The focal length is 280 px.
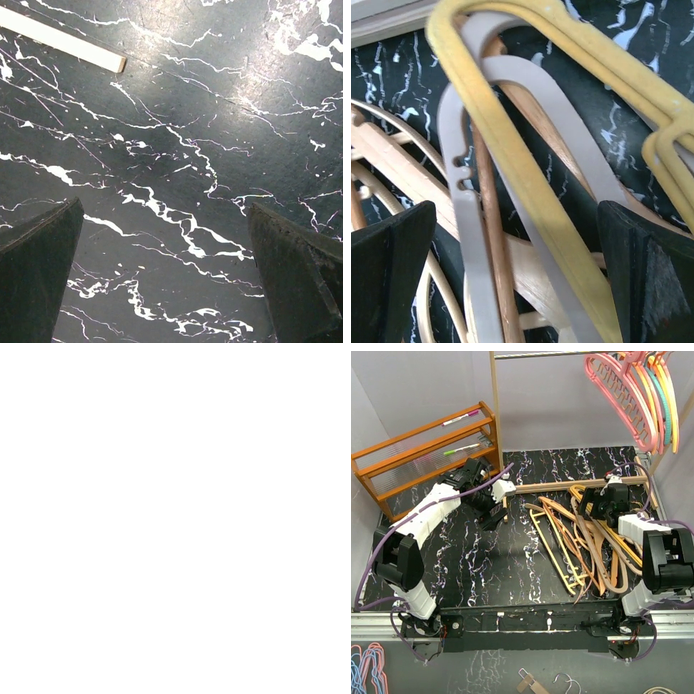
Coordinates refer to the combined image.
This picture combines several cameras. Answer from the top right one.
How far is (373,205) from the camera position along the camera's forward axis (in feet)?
0.800

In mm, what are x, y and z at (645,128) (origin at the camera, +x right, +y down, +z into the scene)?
(76, -26, 172)

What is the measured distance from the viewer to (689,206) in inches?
5.25

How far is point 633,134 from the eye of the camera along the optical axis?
174 mm

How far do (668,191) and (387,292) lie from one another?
0.129m

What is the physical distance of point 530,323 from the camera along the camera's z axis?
0.611 ft

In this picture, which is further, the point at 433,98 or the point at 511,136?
the point at 433,98

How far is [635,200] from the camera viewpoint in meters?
0.154

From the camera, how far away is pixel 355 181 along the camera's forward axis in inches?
9.01

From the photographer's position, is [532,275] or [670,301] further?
[532,275]

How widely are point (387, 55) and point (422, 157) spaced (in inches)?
3.64

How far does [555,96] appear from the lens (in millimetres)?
158

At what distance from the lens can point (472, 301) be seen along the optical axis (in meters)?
0.166

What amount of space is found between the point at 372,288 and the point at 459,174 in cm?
9.0

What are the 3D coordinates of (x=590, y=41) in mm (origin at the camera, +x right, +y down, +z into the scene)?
(34, -65, 139)

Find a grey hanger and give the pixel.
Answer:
[470,236]

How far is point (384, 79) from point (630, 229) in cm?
22.9

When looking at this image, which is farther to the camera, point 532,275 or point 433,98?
point 433,98
